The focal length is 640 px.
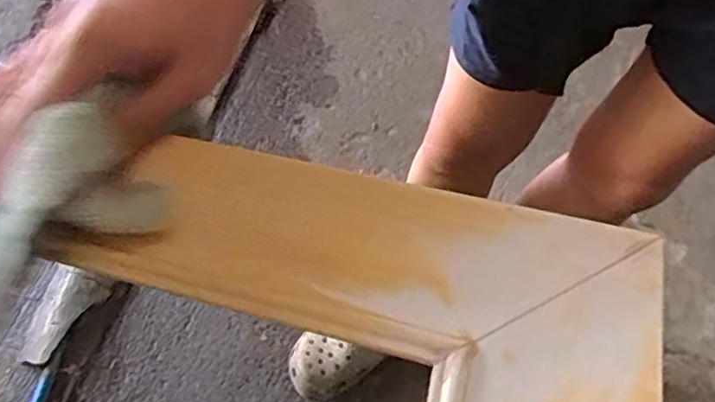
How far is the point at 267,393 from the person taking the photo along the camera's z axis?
101.7cm

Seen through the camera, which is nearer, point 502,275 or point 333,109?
point 502,275

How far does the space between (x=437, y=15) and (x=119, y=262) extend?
128.0 centimetres

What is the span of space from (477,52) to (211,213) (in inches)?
14.61

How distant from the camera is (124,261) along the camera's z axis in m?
0.26

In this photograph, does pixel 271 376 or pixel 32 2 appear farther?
pixel 32 2

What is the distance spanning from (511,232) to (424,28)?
47.90 inches

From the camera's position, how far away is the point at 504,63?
0.57m

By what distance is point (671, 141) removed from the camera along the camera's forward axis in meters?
0.57

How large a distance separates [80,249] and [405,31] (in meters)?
1.25

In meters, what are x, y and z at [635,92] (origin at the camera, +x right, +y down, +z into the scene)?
(0.254, -0.101, 0.609)

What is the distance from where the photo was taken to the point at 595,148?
2.125 ft

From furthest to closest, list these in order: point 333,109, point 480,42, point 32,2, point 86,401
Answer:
point 32,2 > point 333,109 > point 86,401 > point 480,42

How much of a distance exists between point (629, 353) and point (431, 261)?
78mm

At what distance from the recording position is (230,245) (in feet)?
0.91

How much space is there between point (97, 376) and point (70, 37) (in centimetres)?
88.3

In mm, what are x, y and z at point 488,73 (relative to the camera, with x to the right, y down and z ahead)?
(117, -115, 586)

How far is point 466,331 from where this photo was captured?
9.91 inches

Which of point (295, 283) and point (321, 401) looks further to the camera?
point (321, 401)

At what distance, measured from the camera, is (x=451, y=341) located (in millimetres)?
247

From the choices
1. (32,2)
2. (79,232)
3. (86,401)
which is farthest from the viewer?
(32,2)

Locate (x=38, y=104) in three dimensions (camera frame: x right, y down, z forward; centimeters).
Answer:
(-13.6, -4.1, 25.9)

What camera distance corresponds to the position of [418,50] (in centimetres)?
140.1
